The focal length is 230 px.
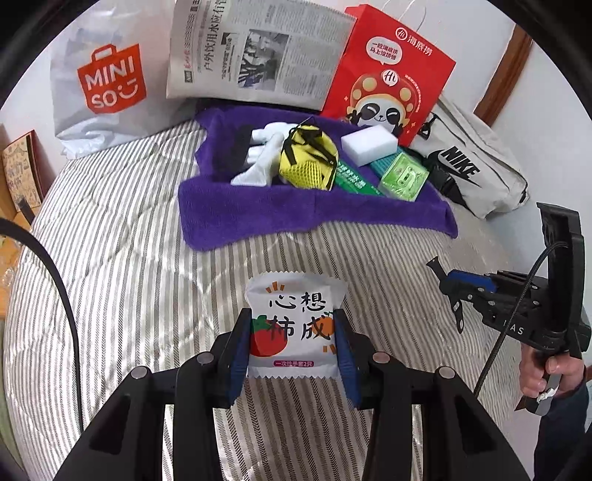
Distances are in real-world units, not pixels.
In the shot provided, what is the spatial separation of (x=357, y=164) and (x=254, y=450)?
369 mm

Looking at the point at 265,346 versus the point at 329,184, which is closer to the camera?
the point at 265,346

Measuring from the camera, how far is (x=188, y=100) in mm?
268

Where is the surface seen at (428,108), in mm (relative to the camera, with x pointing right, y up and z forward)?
(284, 312, 337)

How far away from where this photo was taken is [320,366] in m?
0.10

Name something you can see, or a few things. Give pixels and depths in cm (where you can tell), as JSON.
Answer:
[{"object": "purple towel", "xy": [258, 207], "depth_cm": 19.6}, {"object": "yellow mesh pouch", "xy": [306, 157]}, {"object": "white Miniso bag", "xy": [107, 85]}, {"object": "newspaper", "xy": [255, 51]}, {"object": "white sponge block", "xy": [367, 142], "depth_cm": 30.5}, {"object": "red paper bag", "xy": [392, 74], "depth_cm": 28.2}]

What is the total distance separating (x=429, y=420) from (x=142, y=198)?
28.2 cm

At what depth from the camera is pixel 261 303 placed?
116mm

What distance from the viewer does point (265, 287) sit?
123 mm

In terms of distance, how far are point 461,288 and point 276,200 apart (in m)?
0.20

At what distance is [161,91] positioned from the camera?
205 mm

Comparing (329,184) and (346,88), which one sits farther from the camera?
(346,88)

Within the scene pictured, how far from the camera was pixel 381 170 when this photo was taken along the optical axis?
318mm

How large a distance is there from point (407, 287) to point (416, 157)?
14.03 inches

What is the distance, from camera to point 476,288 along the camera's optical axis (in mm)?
160

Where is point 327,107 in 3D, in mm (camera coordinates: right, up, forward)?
(62, 266, 337)

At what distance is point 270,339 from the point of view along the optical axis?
0.10 meters

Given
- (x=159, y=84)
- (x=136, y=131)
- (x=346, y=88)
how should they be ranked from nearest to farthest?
1. (x=159, y=84)
2. (x=136, y=131)
3. (x=346, y=88)
